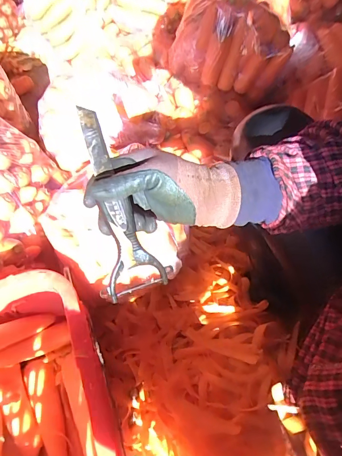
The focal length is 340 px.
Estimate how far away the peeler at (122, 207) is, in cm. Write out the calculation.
Edges: (90, 109), (116, 303)
Actual span ~ 20.3 cm
Span in pixels = sqrt((116 - 90)**2 + (303 - 109)**2) = 196 px
Distance = focal length * actual span / span in pixels = 340 * 20.3 / 196 = 35.2 cm
